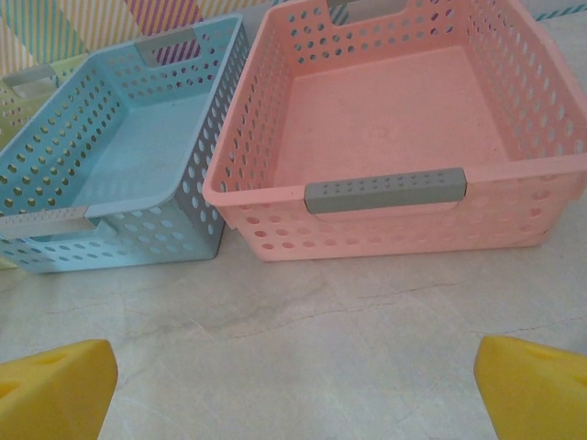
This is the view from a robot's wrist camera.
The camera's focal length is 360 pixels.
Distance from the fingertips to the blue basket near (103, 173): 39.5 centimeters.
On the wrist cam picture, the pink basket near (420, 128) is away from where the fingers aim, vertically, by 0.5 centimeters up.
To line up with the pink basket near (420, 128), the gripper must shift right.
From the viewpoint of this photo, the pink basket near (420, 128) is 32.0 centimeters away.
